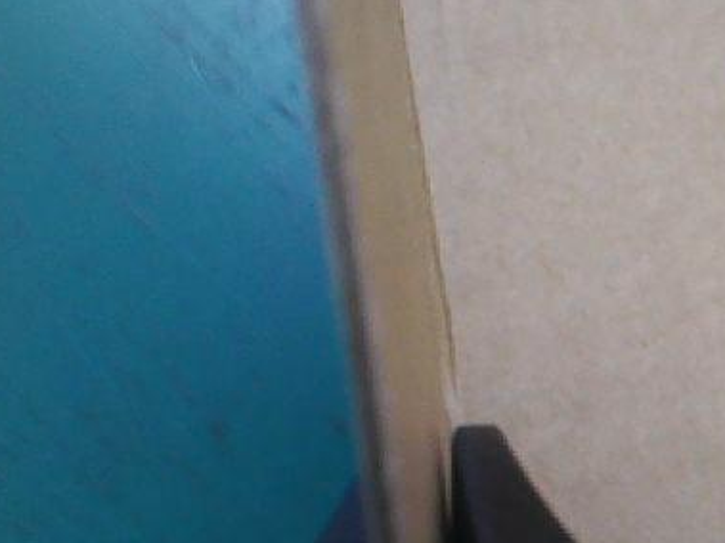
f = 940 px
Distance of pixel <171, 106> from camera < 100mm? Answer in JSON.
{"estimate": false}
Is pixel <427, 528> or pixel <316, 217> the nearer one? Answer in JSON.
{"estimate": "pixel <427, 528>"}
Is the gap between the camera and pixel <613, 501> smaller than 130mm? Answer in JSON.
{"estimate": false}
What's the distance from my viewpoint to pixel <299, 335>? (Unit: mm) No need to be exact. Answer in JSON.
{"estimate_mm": 261}
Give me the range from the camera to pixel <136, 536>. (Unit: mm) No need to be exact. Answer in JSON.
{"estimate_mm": 274}
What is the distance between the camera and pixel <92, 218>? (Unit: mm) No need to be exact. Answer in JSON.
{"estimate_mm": 271}
